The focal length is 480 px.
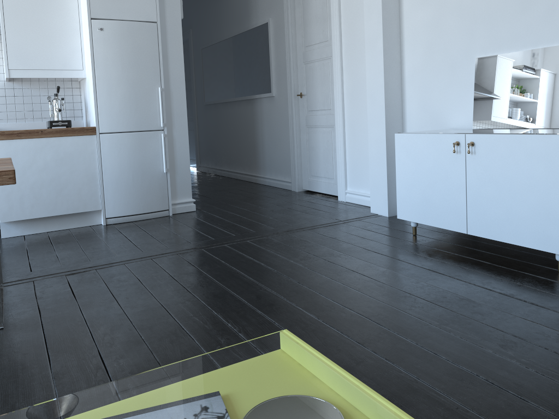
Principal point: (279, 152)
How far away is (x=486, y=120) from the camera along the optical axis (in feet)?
11.0

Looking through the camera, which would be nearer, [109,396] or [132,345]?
[132,345]

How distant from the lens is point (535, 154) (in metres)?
2.52

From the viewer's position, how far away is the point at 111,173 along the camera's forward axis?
4.27 meters

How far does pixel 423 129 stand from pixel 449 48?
670 mm

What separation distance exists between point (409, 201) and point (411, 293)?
1083 millimetres

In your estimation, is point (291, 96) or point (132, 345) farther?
point (291, 96)

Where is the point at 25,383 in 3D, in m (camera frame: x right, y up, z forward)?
(-0.89, -0.81, 1.68)

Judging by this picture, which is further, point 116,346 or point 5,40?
point 5,40

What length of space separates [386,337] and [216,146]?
6.07 m

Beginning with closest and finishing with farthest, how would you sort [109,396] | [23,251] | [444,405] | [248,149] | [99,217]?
[444,405] → [23,251] → [99,217] → [248,149] → [109,396]

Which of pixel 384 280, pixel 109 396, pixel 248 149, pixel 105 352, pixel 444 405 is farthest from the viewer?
pixel 109 396

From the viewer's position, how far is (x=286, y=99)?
575cm

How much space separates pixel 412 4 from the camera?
391 centimetres

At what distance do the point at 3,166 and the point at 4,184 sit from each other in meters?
0.32

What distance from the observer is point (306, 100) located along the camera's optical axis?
5.48 m

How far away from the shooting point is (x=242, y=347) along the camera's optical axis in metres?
7.58

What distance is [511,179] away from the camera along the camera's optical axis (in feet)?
8.69

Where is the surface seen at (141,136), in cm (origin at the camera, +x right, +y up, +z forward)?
(-125, 15, 438)

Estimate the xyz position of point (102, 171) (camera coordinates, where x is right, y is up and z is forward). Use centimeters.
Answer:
(-156, -17, 424)

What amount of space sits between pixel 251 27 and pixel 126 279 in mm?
4300

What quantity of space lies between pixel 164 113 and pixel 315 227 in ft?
5.90

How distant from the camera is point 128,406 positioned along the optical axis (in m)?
7.91
